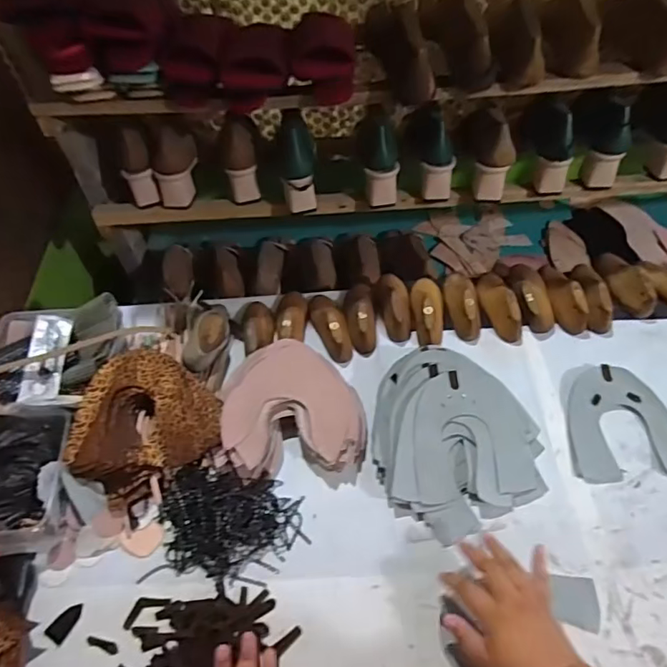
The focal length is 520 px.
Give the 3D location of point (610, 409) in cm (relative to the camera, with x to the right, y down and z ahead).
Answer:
(38.9, 10.6, 73.4)

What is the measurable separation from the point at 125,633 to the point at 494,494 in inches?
18.18

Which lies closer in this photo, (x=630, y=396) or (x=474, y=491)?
(x=474, y=491)

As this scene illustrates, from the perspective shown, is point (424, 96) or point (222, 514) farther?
point (424, 96)

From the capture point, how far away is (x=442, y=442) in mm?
684

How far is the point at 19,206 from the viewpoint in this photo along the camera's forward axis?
102.1 centimetres

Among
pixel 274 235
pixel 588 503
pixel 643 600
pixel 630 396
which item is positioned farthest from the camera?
pixel 274 235

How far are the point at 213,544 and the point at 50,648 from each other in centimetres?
20.4

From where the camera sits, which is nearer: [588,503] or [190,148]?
[588,503]

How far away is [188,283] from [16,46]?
467mm

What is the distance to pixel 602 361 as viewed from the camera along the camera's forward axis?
0.788 meters

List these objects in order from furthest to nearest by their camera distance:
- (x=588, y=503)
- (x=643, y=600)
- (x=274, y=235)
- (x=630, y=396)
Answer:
(x=274, y=235) → (x=630, y=396) → (x=588, y=503) → (x=643, y=600)

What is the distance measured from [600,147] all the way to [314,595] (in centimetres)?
79.6

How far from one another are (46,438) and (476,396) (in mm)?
569

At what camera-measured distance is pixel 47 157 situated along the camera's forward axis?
1141mm

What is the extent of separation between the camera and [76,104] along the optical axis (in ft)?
2.441

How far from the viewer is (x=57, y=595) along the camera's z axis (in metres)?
0.627

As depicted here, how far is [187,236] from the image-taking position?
121.1cm

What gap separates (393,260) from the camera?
1059 mm

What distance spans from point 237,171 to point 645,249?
0.870 metres

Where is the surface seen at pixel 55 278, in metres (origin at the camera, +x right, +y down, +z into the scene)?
(-0.613, -0.122, 1.156)

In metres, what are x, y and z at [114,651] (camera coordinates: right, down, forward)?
(-0.244, 0.356, 0.585)

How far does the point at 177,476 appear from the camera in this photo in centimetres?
68.4
